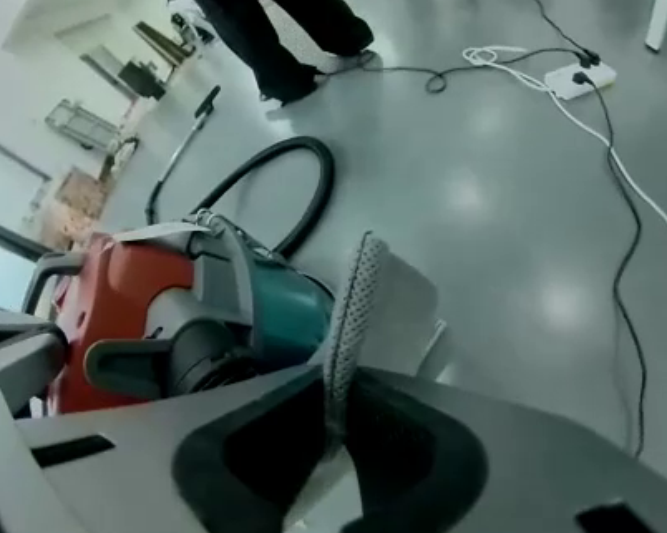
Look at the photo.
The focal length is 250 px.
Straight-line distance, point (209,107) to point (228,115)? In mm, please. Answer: 249 mm or so.
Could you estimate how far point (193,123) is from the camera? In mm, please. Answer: It's roughly 1400 mm from the lens.
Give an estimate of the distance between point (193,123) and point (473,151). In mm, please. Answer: roughly 1696 mm
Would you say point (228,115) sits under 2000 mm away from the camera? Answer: yep
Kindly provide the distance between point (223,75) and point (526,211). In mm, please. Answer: ~2229 mm
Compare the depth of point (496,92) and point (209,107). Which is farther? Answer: The farther one is point (209,107).
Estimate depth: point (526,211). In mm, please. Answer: Looks like 400 mm.
